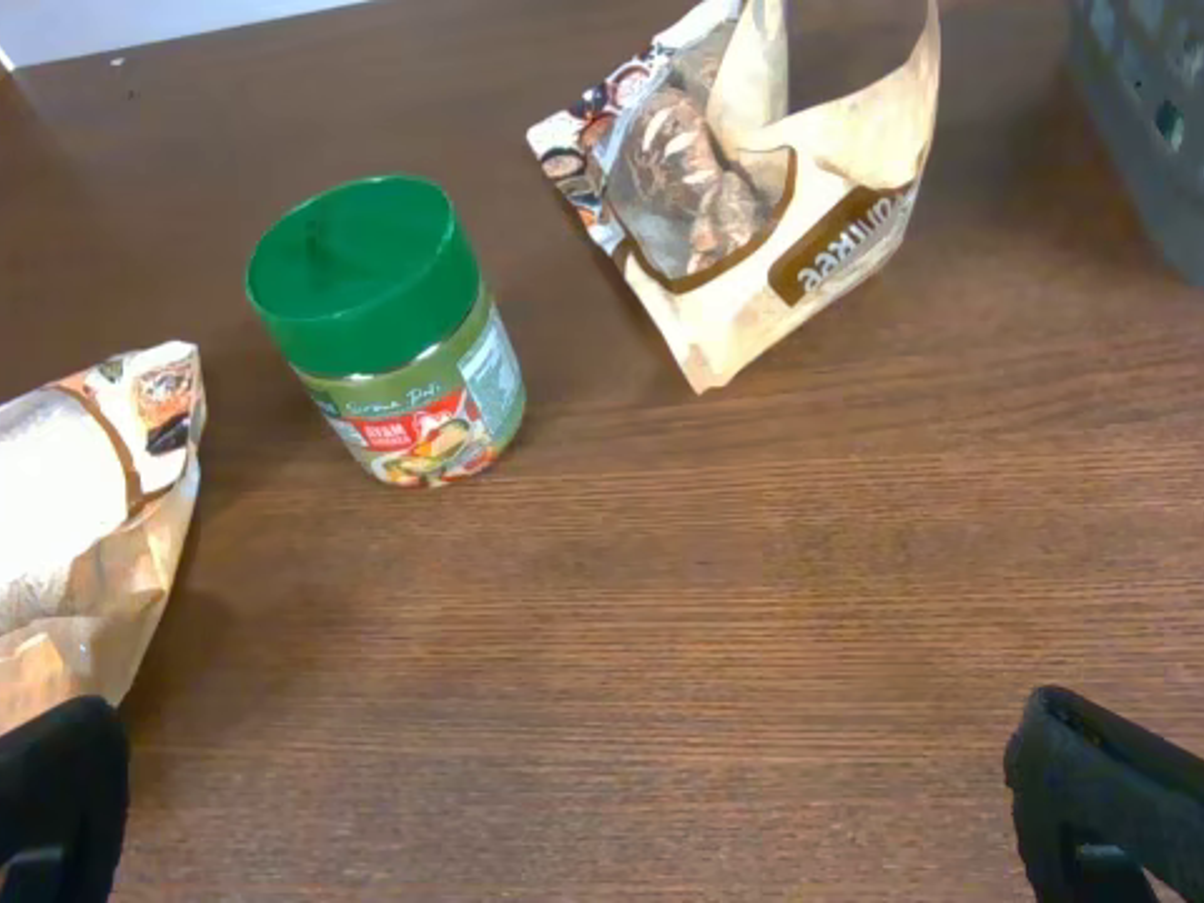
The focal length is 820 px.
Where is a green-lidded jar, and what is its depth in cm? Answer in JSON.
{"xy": [364, 287], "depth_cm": 22.8}
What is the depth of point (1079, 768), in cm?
8.2
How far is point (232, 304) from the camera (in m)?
0.378
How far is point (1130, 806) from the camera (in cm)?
7.5
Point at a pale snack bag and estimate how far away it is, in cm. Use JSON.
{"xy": [743, 201], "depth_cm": 29.4}
